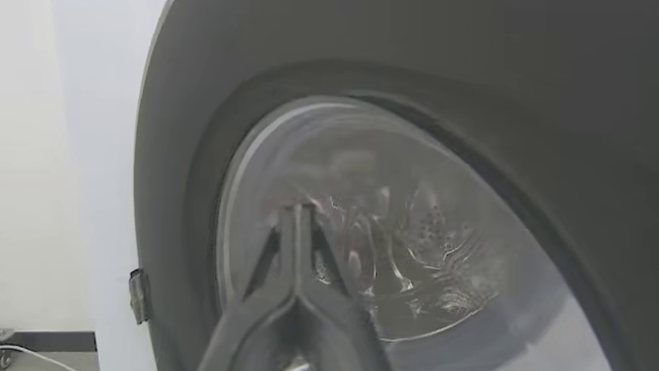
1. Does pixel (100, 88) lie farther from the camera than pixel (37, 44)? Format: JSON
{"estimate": false}
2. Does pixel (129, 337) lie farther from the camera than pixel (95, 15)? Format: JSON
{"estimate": true}
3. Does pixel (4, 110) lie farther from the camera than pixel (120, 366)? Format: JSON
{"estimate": true}
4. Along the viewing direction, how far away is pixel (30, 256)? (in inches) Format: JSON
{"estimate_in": 42.1}
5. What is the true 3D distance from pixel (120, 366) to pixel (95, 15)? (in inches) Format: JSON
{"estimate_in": 13.0}
